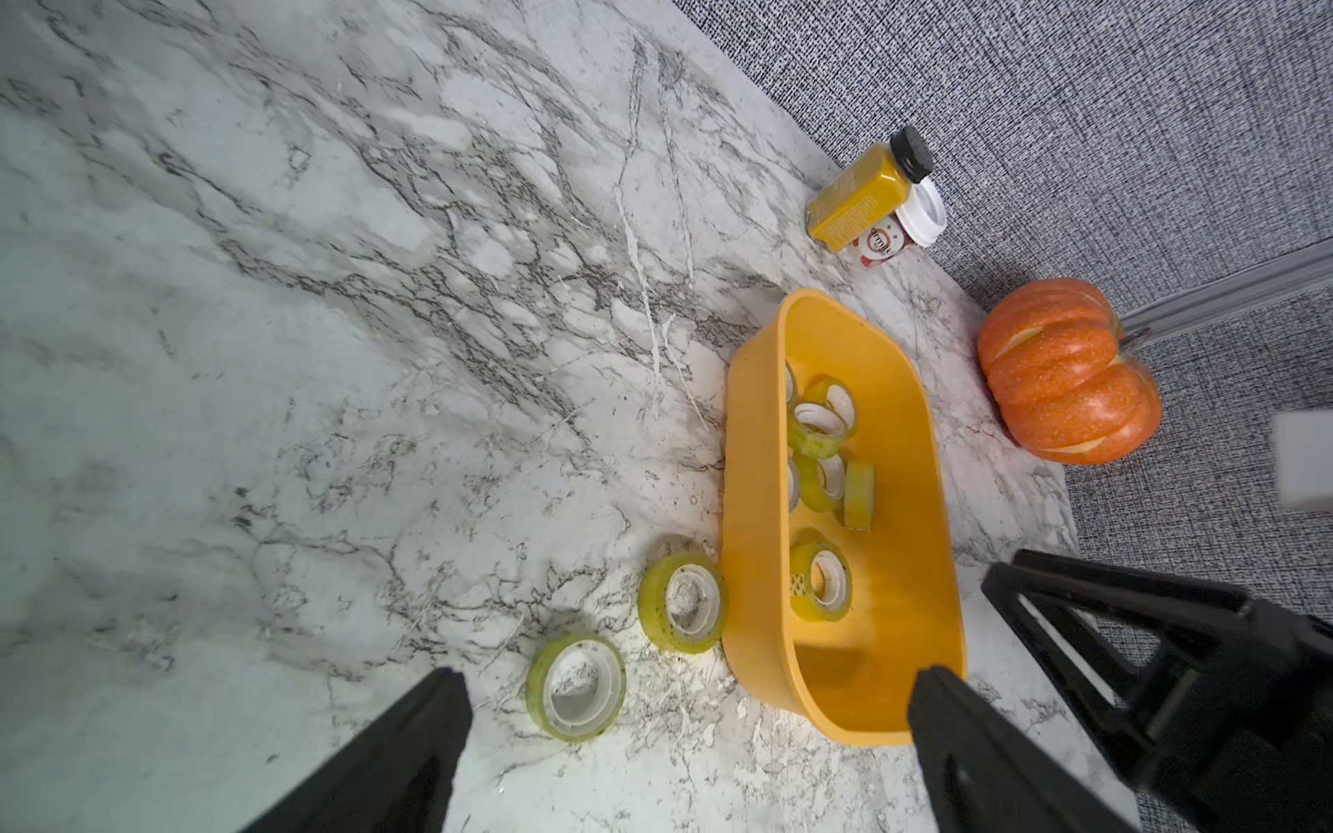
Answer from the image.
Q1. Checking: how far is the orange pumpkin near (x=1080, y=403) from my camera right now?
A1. Approximately 495 mm.

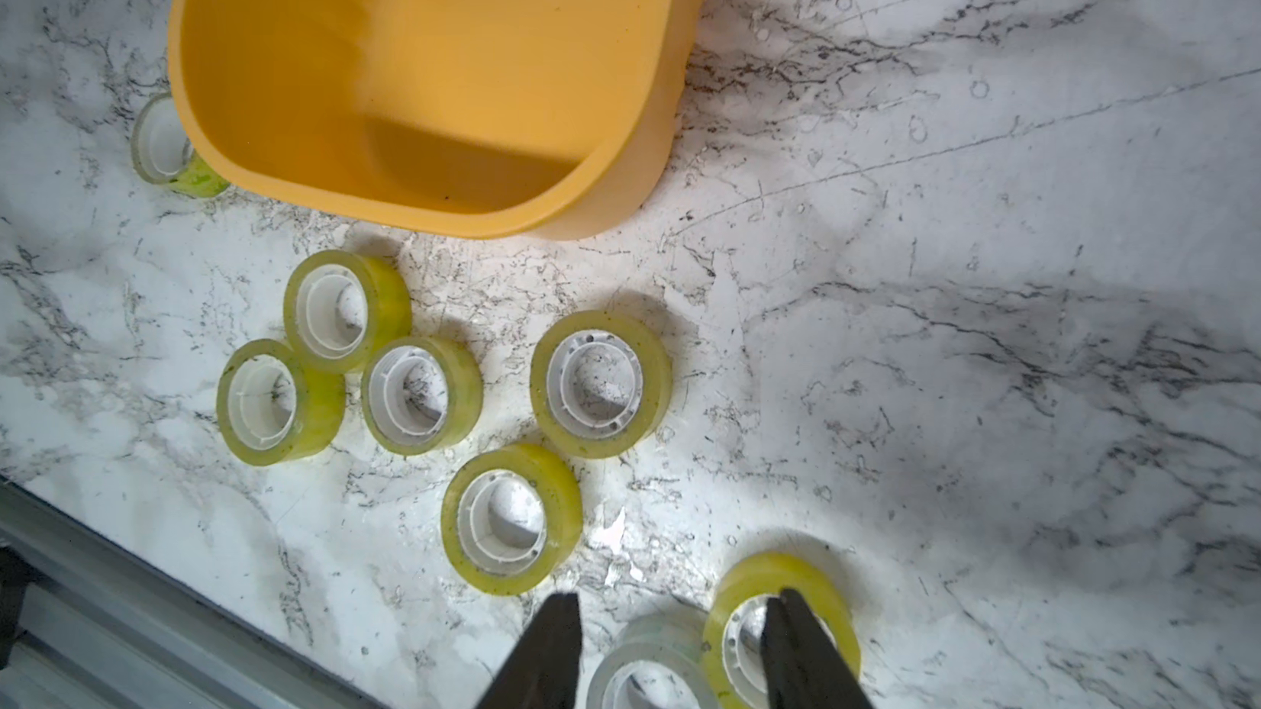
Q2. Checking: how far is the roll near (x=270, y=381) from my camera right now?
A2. Approximately 226 mm.

